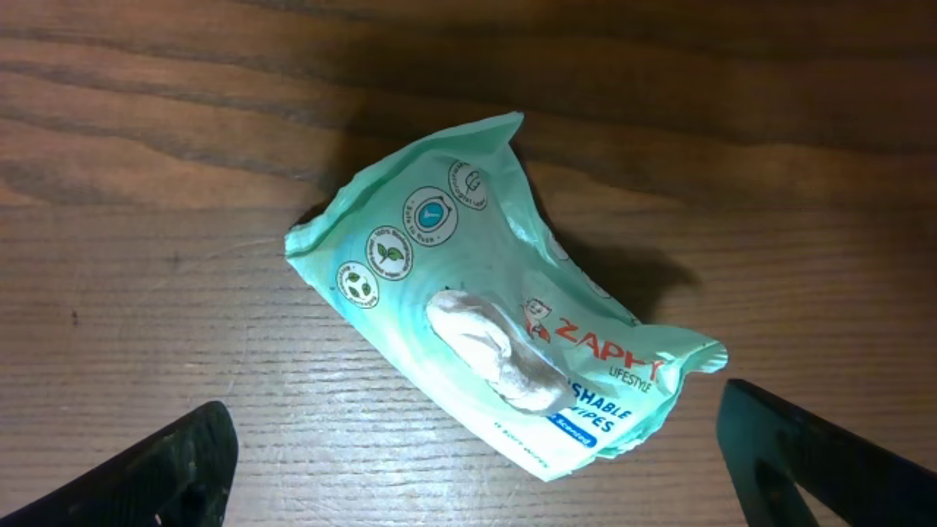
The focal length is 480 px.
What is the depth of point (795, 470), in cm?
7.3
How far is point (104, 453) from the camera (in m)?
0.16
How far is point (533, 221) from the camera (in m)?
0.14
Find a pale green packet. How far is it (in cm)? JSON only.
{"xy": [431, 226], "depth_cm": 11.7}
